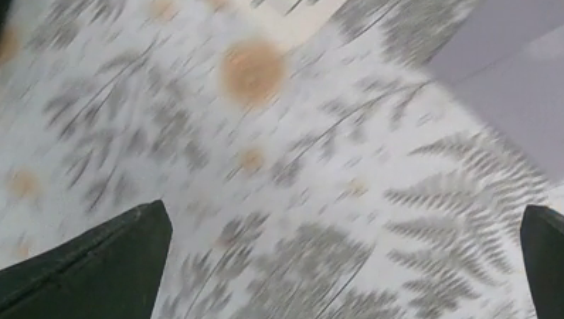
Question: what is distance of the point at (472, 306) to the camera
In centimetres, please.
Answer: 36.7

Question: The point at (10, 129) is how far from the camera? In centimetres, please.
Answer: 39.5

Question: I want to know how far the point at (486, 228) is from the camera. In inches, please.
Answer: 14.4

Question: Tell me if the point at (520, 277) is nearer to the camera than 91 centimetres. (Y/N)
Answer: Y.

